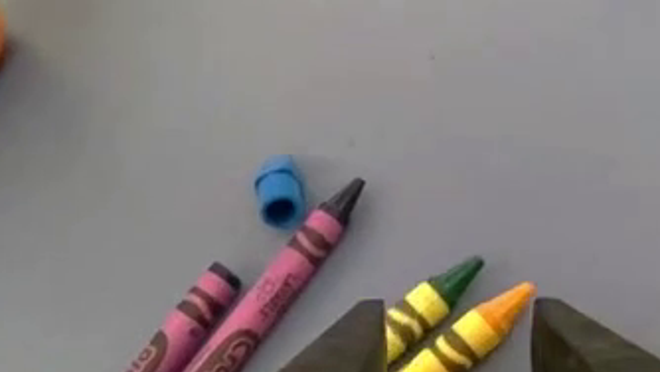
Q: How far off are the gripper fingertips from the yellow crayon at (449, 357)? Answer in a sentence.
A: The yellow crayon at (449, 357) is 0.7 in away.
